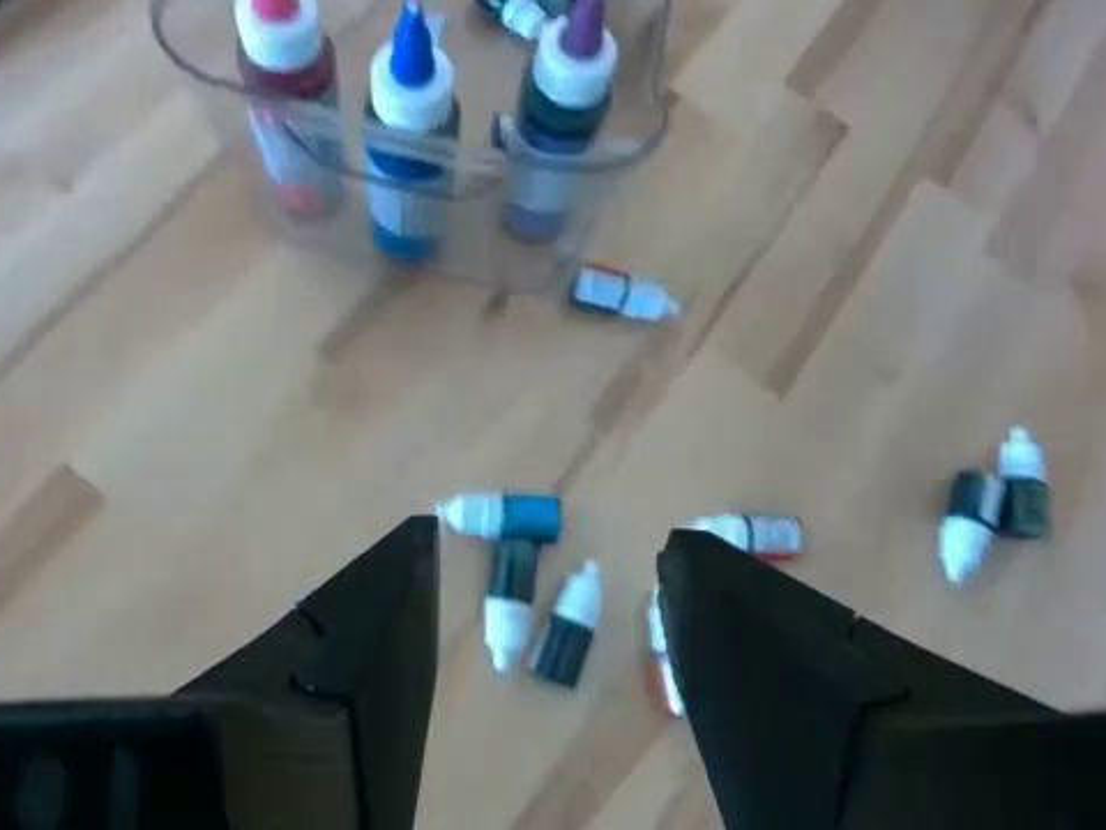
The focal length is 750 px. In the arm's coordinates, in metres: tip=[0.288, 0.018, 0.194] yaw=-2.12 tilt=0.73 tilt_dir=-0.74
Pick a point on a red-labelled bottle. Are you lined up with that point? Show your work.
Red-labelled bottle: at (286, 49)
Where the gripper would land if lowered straight down: (439, 650)
Error right in the picture: about -0.065 m
Error up in the picture: about 0.184 m
Picture right, in the arm's axes = (cos(yaw), sin(yaw)) = (cos(-2.12), sin(-2.12)) = (-0.522, -0.853)
Picture up, in the arm's axes = (-sin(yaw), cos(yaw)) = (0.853, -0.522)
Move = error right * picture right + error up * picture up = -0.065 * (-0.522, -0.853) + 0.184 * (0.853, -0.522) = (0.191, -0.041) m
New position = tip + move = (0.288, 0.018) + (0.191, -0.041) = (0.479, -0.023) m
Distance to move = sqrt(0.191^2 + (-0.041)^2) = 0.195 m
Lined up (within 0.02 m)? 0.195 >= 0.02, so no
